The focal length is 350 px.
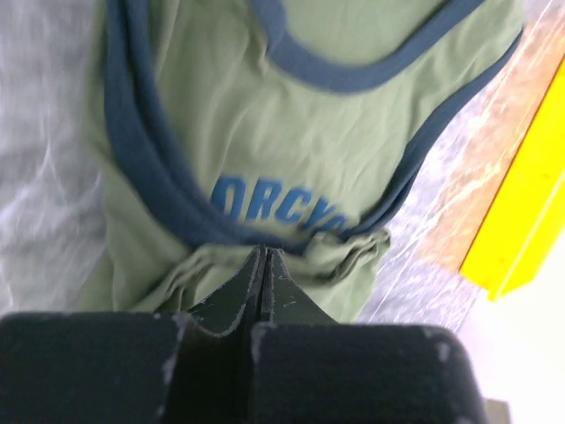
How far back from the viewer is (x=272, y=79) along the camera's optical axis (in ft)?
0.59

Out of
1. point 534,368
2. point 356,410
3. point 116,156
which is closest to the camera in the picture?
point 356,410

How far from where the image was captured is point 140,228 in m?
0.14

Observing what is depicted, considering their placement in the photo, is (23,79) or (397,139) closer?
(23,79)

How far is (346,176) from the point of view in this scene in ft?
0.82

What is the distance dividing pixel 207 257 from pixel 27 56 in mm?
107

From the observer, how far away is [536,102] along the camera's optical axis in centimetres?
44.2

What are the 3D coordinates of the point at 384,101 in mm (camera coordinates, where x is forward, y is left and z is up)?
(244, -73, 80)

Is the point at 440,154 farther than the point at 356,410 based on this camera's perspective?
Yes

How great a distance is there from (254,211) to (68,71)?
0.11 meters

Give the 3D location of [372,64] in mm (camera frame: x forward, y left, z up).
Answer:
(219, -58, 96)

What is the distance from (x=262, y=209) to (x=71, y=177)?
0.10m

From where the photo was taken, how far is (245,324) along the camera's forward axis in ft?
0.24

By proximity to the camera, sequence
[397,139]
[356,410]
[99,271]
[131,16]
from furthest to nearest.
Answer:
[397,139]
[99,271]
[131,16]
[356,410]

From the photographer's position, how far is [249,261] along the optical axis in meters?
0.12

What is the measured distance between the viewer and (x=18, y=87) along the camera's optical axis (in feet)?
0.38

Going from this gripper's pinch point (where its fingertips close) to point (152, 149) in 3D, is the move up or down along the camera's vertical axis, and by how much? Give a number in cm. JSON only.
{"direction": "up", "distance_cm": 4.3}

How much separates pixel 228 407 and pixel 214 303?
0.094 feet

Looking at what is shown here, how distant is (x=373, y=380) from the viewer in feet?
0.10

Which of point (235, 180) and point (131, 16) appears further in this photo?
point (235, 180)

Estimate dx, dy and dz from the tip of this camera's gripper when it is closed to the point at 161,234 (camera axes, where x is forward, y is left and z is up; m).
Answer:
(0.001, 0.046, 0.009)

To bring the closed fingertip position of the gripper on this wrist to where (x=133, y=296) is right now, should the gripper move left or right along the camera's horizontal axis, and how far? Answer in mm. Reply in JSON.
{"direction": "left", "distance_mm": 58}

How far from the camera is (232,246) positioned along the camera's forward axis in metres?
0.19

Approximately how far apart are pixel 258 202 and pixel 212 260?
46 millimetres

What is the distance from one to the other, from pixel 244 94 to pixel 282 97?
0.083 feet

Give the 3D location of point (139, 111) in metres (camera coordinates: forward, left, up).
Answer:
(0.129, 0.053, 0.038)

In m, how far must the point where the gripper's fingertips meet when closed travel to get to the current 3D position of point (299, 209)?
0.08
